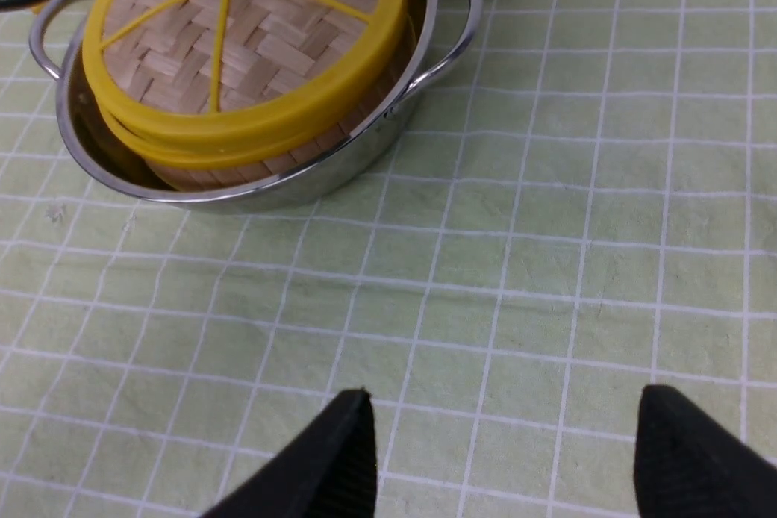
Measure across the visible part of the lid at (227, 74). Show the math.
True span ≈ 19.2 cm
Endpoints: (86, 74), (379, 74)
Span in pixels = 379 − 86 = 293 px
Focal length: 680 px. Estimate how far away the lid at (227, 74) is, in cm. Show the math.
Depth = focal length × true span / span in pixels = 680 × 19.2 / 293 = 44.6 cm
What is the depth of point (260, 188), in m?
0.41
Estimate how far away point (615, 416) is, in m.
0.38
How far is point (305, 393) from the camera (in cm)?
42.3
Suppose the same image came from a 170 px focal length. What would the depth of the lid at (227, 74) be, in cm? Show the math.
Depth = focal length × true span / span in pixels = 170 × 19.2 / 293 = 11.1 cm
